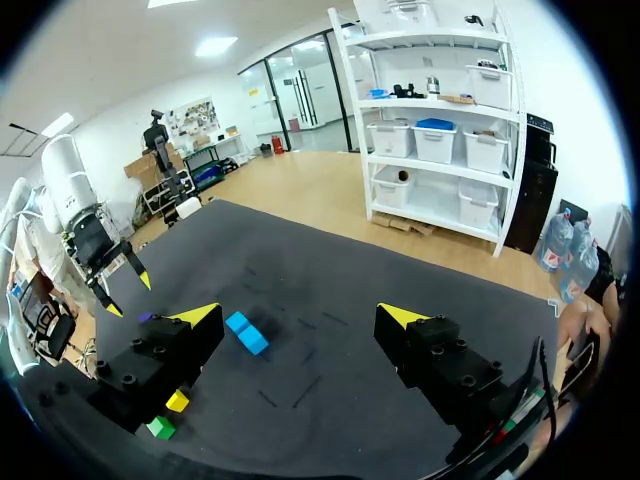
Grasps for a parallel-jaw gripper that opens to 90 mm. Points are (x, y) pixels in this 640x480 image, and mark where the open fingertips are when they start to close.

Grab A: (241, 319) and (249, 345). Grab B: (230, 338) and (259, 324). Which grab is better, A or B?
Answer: B

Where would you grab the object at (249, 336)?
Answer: [[237, 345], [260, 325]]

